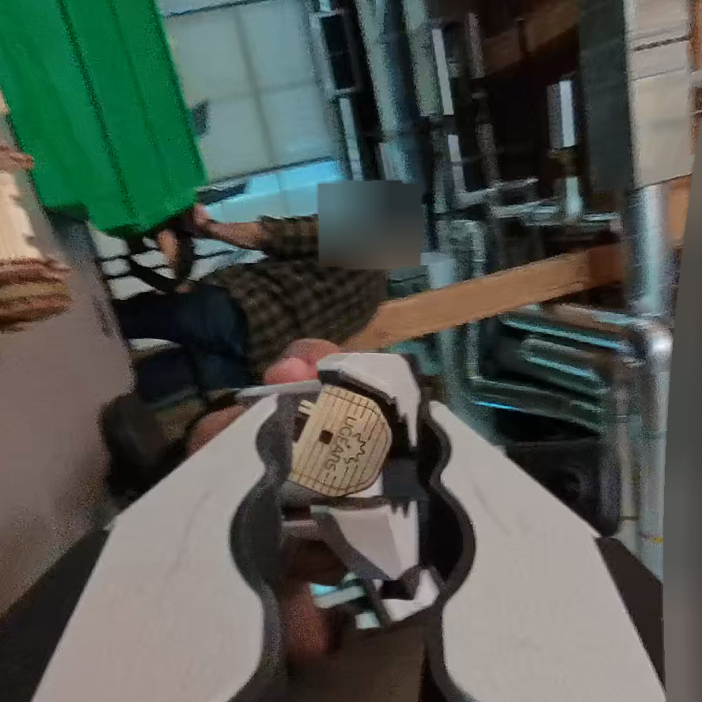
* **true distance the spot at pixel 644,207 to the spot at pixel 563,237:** 1.13 m
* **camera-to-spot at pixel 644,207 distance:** 2.77 m
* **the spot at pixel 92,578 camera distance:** 0.08 m
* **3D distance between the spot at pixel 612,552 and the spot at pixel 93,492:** 0.26 m
